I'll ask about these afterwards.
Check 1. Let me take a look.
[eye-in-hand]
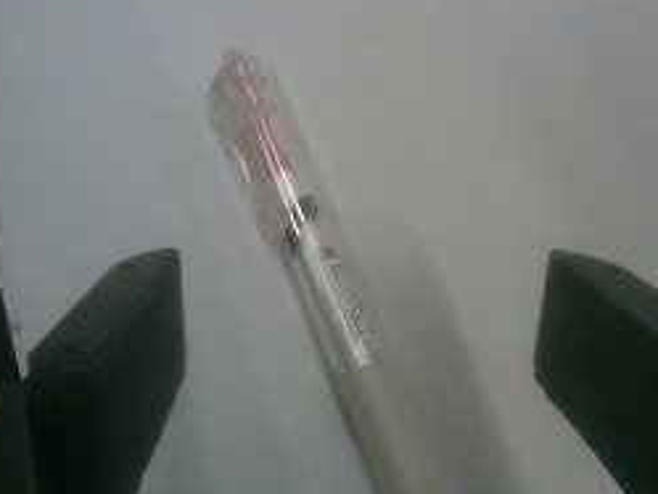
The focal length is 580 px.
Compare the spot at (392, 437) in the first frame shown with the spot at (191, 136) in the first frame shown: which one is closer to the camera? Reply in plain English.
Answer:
The spot at (392, 437) in the first frame shown sits closer.
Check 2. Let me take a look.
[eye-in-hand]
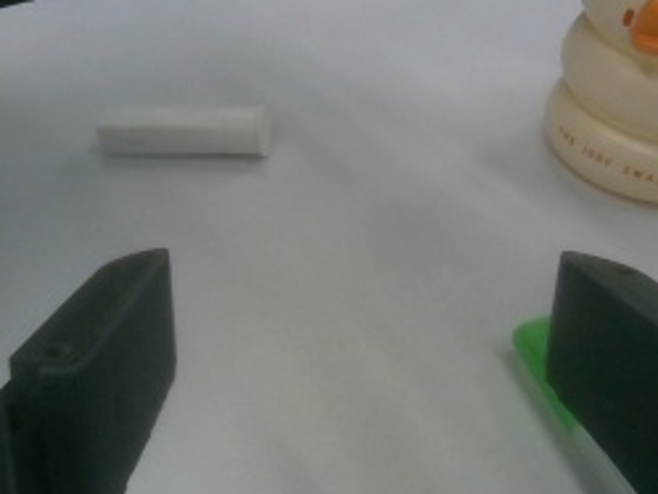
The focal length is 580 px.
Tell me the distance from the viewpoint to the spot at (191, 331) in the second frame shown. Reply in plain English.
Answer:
0.227 metres or so.
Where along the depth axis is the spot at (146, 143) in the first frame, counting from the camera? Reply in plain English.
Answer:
0.159 metres.
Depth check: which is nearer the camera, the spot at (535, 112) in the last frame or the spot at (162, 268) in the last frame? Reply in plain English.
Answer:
the spot at (162, 268) in the last frame
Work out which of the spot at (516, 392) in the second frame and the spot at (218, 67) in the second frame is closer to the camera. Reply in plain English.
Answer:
That would be the spot at (516, 392) in the second frame.
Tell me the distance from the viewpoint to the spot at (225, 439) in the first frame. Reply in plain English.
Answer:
0.140 metres.
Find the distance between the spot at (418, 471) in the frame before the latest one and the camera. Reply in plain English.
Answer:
That's 0.136 metres.
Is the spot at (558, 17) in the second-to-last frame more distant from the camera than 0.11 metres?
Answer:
yep
